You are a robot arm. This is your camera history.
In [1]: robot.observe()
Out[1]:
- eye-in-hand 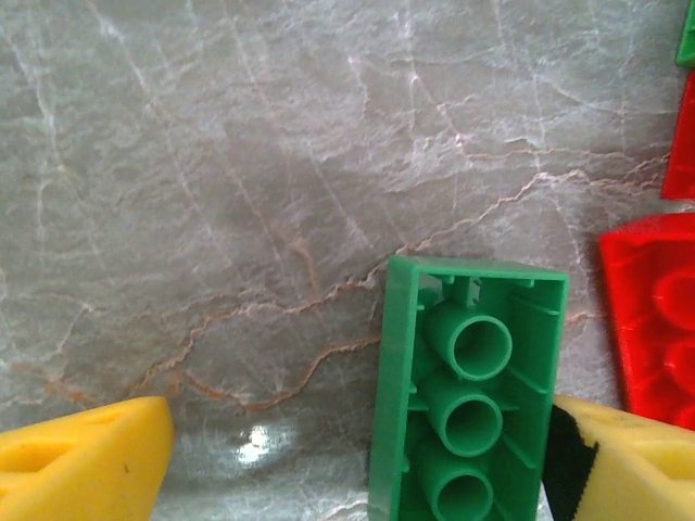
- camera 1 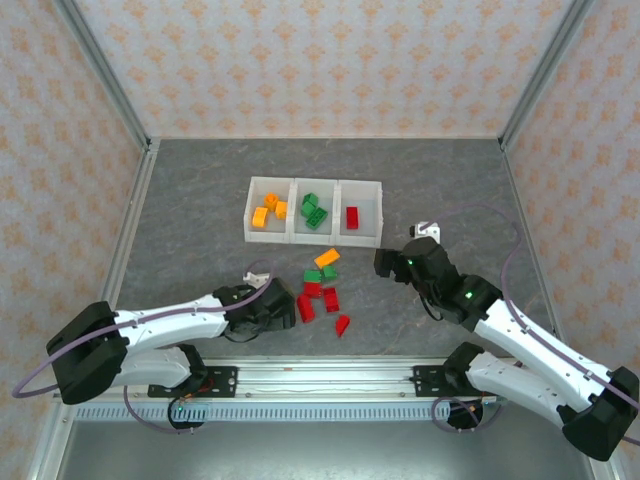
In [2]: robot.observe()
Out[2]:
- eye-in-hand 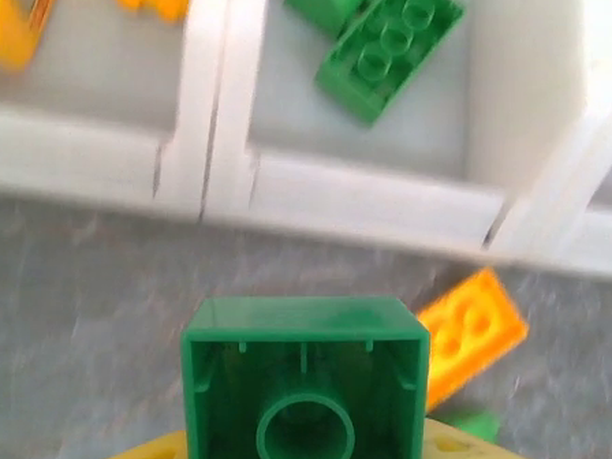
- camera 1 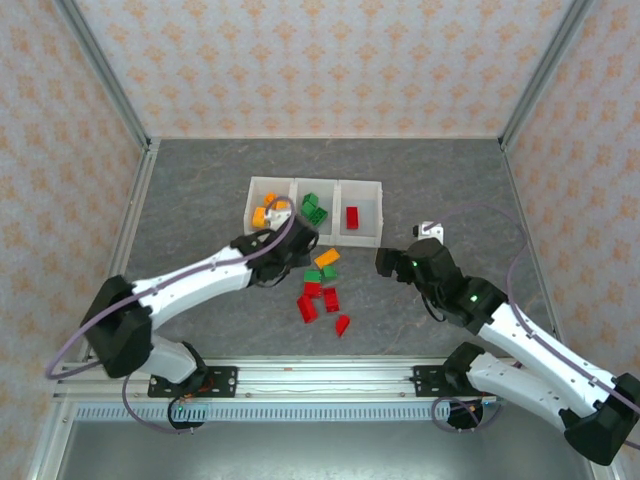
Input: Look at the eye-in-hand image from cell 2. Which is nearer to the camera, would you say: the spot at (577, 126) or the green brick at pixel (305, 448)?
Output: Of the spot at (577, 126) and the green brick at pixel (305, 448), nearest the camera position is the green brick at pixel (305, 448).
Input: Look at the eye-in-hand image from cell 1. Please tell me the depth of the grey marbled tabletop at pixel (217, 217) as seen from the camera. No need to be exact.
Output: The distance between the lens and the grey marbled tabletop at pixel (217, 217) is 0.09 metres.
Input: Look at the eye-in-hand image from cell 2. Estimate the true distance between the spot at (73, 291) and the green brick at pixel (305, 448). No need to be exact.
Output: The spot at (73, 291) and the green brick at pixel (305, 448) sit about 0.16 metres from each other.
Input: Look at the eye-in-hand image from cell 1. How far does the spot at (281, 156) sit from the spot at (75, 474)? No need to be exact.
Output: The 3D distance between the spot at (75, 474) and the spot at (281, 156) comes to 0.07 metres.
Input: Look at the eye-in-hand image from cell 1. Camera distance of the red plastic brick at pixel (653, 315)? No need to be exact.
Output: The red plastic brick at pixel (653, 315) has a depth from the camera of 0.10 metres.
